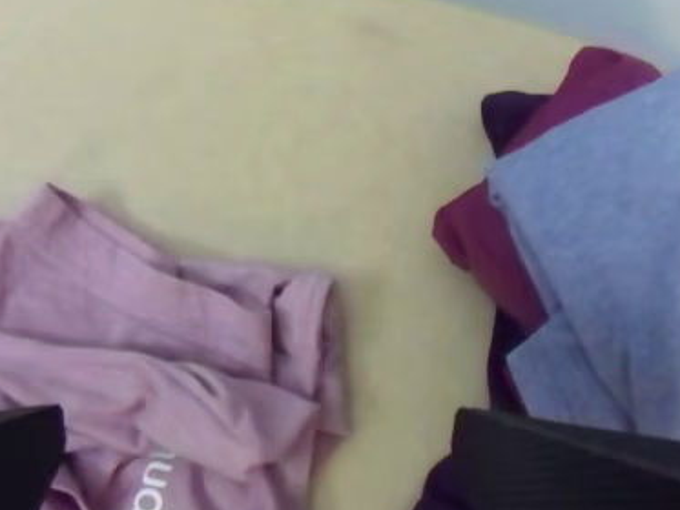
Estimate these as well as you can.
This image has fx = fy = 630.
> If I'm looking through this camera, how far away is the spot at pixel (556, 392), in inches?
About 9.6 inches from the camera.
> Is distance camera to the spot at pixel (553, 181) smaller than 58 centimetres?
Yes.
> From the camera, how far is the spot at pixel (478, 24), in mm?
Close to 374 millimetres.
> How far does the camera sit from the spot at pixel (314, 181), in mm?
The depth is 321 millimetres.
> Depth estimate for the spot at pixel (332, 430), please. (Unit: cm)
Its depth is about 26.9 centimetres.
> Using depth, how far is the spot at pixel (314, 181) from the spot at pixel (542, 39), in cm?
I'd say 18.7 centimetres.
